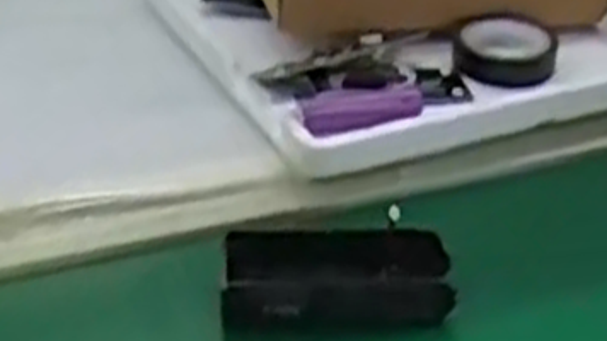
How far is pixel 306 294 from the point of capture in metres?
0.61

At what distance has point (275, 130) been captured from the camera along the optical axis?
2.284 feet

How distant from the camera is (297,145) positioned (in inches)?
26.73

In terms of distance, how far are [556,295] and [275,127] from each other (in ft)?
0.57

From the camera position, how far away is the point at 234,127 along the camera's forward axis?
0.72 m

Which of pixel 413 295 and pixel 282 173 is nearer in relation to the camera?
pixel 413 295

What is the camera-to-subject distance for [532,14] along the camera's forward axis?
0.76 metres

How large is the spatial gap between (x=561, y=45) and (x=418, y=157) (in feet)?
0.40

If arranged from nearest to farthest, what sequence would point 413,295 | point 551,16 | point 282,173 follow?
1. point 413,295
2. point 282,173
3. point 551,16

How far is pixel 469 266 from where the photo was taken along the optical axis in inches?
24.75

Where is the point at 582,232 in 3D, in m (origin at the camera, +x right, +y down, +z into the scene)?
(0.140, 0.031, 0.659)

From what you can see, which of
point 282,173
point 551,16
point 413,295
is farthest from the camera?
point 551,16

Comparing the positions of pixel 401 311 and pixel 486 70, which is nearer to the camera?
pixel 401 311

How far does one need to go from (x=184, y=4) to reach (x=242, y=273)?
0.24 m

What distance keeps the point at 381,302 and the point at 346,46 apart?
0.617 feet

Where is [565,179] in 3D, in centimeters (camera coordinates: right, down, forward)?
(13.8, 0.5, 69.3)

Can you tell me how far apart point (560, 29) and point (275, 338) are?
0.904ft

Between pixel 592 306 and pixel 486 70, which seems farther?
pixel 486 70

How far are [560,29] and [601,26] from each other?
0.078 ft

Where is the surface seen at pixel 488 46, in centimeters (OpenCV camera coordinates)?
(10.3, -6.9, 73.5)

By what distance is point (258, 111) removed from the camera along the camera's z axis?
719 millimetres

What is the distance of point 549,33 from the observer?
73.8cm

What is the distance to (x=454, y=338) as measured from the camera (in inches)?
24.12
